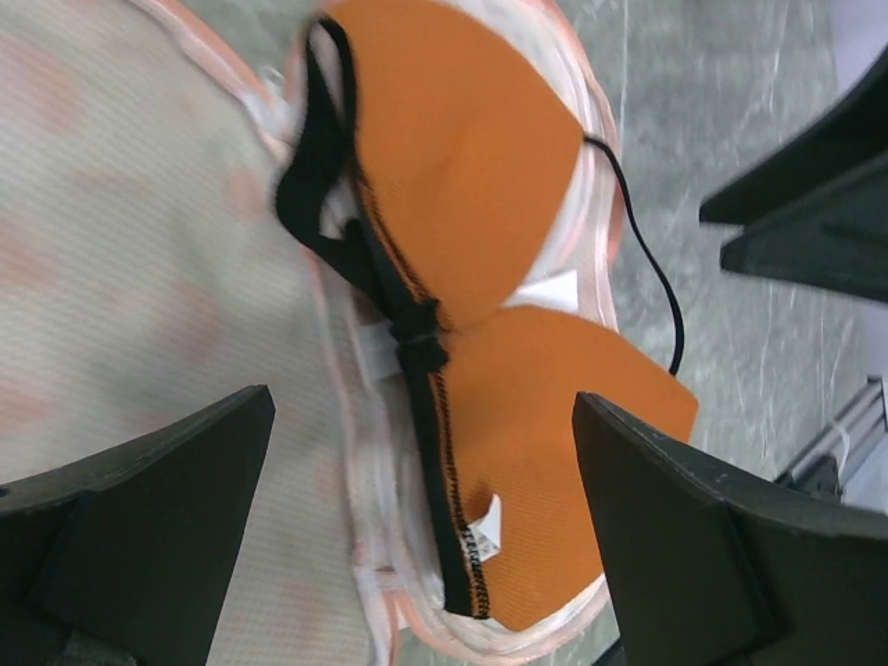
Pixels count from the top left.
**Question:** To center the gripper on the thin black strap at 600,144, go left or right?
**Answer:** right

**Question:** Estimate depth: the thin black strap at 600,144. Answer in inches.
**Answer:** 11.2

